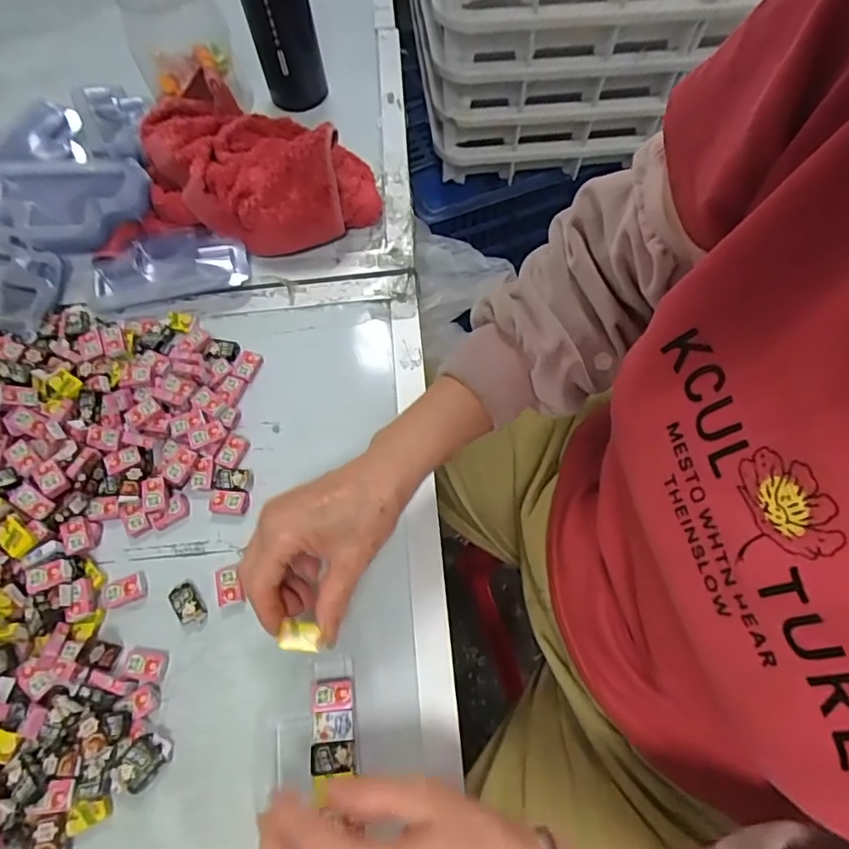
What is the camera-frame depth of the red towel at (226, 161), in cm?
52.1
